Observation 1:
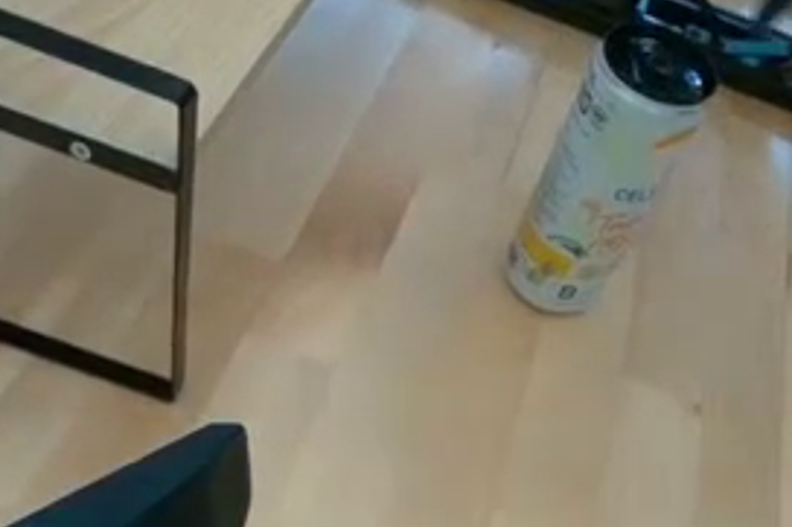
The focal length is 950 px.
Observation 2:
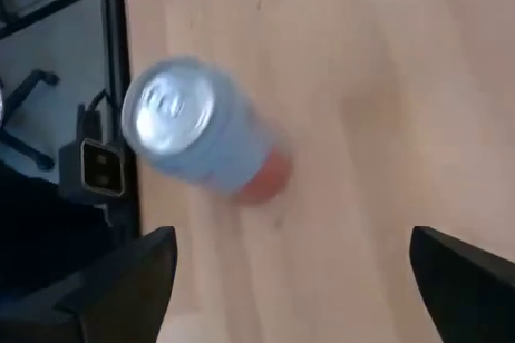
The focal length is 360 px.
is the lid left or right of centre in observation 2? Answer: Left
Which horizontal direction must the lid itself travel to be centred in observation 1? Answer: Left
